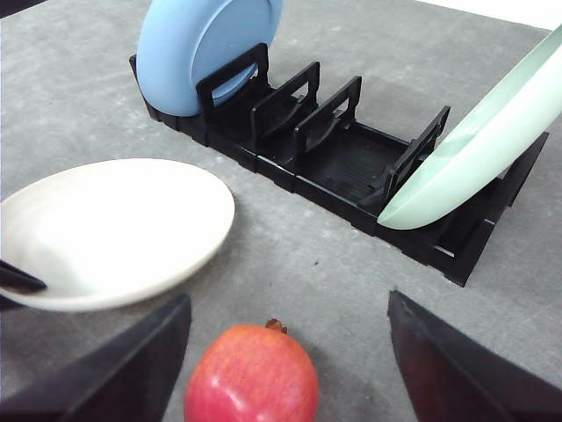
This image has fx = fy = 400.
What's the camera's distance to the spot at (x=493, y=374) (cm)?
7.8cm
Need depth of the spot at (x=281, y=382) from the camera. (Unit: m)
0.214m
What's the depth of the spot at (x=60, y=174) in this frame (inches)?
14.8in
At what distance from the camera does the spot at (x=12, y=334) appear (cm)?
31.3cm
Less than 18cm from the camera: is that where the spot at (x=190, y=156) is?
nope
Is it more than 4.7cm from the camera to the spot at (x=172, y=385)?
yep
